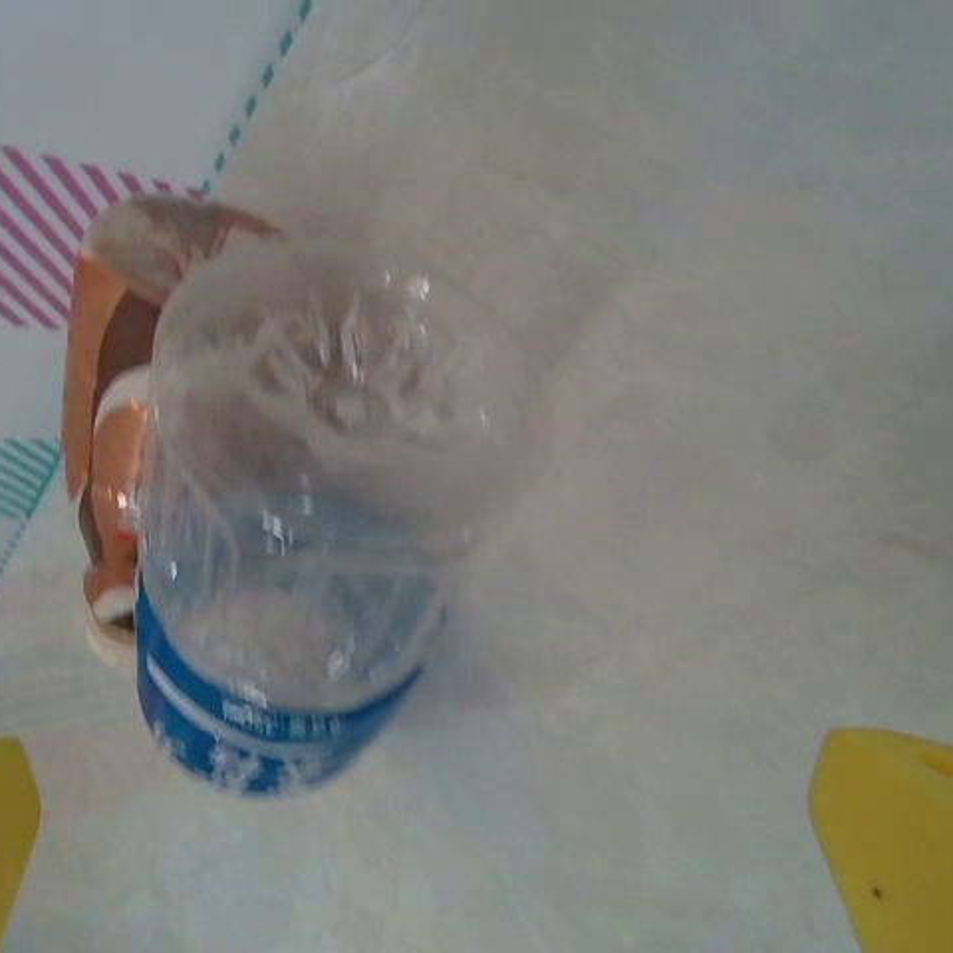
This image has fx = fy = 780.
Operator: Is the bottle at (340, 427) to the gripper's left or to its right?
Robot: Left.
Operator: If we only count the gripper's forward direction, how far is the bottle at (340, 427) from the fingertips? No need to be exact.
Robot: 6 cm.
